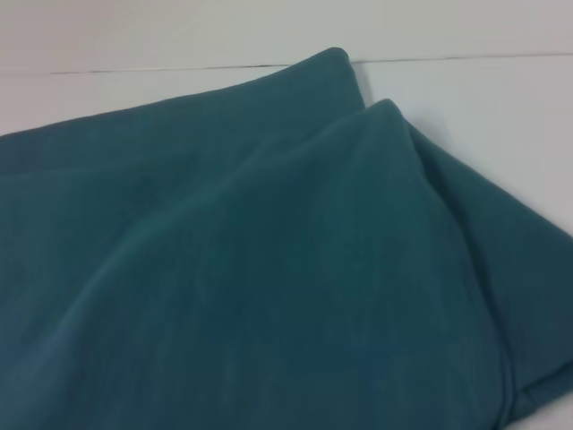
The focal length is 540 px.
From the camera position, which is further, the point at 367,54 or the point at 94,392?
the point at 367,54

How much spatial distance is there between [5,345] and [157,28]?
0.779 ft

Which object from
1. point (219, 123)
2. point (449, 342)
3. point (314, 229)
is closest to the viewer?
point (449, 342)

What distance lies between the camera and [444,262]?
0.766ft

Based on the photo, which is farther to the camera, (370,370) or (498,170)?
(498,170)

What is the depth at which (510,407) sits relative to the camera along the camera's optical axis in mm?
207

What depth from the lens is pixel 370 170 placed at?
264 millimetres

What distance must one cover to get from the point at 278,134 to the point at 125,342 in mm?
134

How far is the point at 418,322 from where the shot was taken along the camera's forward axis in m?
0.223

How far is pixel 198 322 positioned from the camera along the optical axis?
240mm

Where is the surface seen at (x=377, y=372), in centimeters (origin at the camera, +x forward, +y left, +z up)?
(21.6, -3.4, -6.2)

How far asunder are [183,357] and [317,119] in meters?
0.147

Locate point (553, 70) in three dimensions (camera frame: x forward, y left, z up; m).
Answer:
(0.293, -0.140, 0.078)

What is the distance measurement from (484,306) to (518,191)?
0.202 feet

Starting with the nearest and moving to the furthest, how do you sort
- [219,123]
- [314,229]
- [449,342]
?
[449,342], [314,229], [219,123]

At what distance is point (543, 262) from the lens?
0.230 m

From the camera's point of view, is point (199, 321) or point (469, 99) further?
point (469, 99)

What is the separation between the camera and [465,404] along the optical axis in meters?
0.205

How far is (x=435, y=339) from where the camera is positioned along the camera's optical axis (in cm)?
21.8

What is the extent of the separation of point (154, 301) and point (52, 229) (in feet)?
0.277

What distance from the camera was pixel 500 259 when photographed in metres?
0.234

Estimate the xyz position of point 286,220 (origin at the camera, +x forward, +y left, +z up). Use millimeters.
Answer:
(259, 3, -2)
